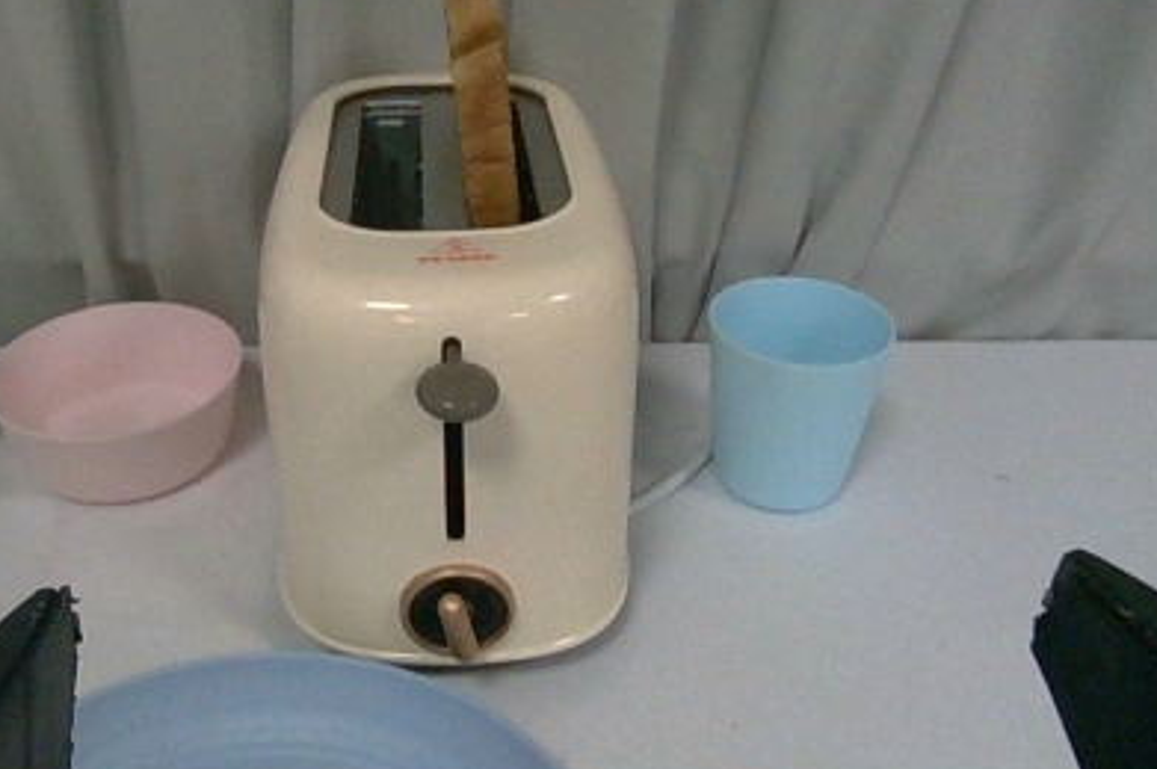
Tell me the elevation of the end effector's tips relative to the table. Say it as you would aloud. Twenty-seven centimetres.
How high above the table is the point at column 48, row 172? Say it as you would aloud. Eleven centimetres.
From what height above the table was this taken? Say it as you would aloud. Thirty-four centimetres.
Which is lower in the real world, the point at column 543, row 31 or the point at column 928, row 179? The point at column 928, row 179.
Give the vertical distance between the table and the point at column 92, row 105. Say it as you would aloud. Fifteen centimetres.
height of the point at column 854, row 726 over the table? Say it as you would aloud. Zero centimetres.
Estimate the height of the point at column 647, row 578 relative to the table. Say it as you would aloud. Zero centimetres.
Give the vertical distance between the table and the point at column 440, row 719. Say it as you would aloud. Two centimetres.
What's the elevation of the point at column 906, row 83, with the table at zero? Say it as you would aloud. Sixteen centimetres.
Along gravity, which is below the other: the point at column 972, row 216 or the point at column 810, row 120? The point at column 972, row 216.
